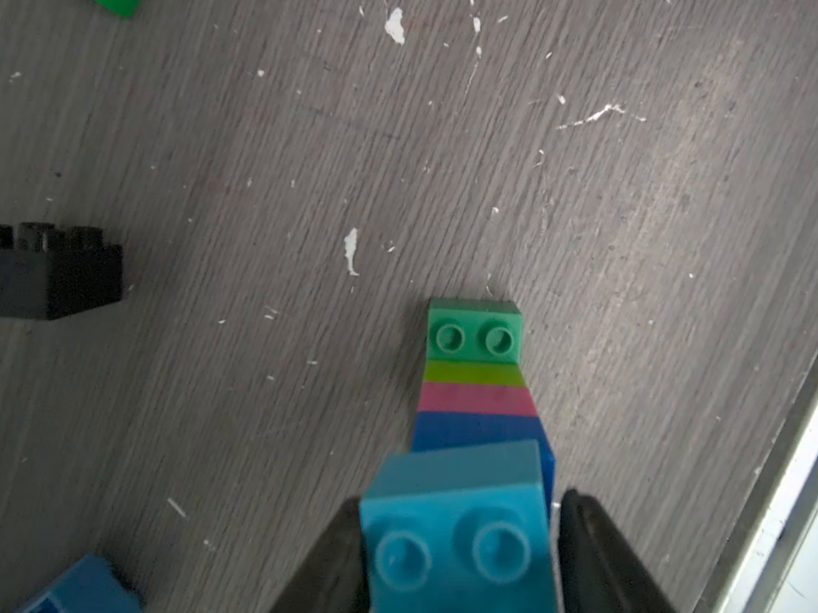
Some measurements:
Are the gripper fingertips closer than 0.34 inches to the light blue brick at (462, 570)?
No
